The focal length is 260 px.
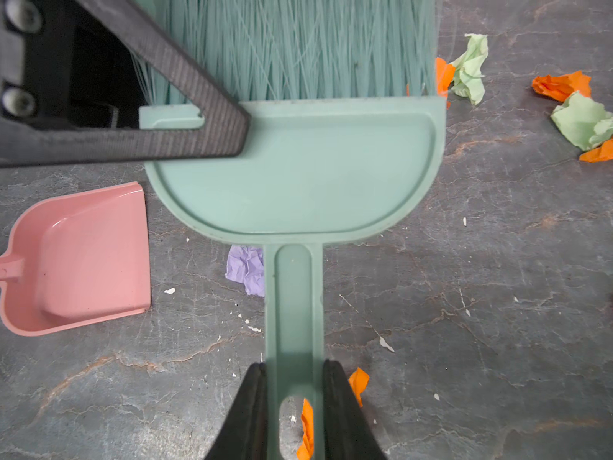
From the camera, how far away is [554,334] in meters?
0.247

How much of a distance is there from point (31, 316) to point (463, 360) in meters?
0.423

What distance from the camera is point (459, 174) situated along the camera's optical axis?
30.6 cm

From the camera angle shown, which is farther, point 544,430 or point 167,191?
point 544,430

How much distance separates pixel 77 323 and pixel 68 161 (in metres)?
0.257

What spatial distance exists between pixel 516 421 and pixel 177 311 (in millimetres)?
318

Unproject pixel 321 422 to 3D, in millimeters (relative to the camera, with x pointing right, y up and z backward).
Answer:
(5, -62, -89)

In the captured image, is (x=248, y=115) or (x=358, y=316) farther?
(x=358, y=316)

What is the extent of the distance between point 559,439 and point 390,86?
0.296 m

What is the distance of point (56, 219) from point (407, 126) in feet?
1.258

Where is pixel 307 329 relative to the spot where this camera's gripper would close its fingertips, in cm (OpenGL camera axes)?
(0.6, 1.6, -0.1)

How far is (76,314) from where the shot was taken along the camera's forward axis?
25.8 cm

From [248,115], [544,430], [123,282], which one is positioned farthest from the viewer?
[123,282]

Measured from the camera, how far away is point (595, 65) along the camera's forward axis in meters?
0.359

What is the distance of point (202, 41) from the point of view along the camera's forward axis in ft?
0.355

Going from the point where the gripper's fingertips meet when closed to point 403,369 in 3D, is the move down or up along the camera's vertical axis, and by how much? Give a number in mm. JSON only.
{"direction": "down", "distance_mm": 68}

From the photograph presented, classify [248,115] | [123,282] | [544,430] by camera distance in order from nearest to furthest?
[248,115] < [544,430] < [123,282]

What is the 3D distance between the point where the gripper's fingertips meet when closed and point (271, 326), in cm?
1.8

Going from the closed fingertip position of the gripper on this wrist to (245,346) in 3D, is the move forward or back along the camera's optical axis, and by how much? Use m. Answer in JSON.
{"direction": "forward", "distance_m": 0.151}

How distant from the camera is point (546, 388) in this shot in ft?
0.764

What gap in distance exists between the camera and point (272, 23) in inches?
4.31

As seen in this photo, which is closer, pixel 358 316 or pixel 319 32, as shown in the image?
pixel 319 32

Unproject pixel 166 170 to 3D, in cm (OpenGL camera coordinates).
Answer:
(-5.6, 2.2, -9.9)

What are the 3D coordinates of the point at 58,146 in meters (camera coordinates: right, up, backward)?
(-0.077, 0.024, -0.076)

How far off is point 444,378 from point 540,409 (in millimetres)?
77

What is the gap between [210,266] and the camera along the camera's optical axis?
10.76 inches

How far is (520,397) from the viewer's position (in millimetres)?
231
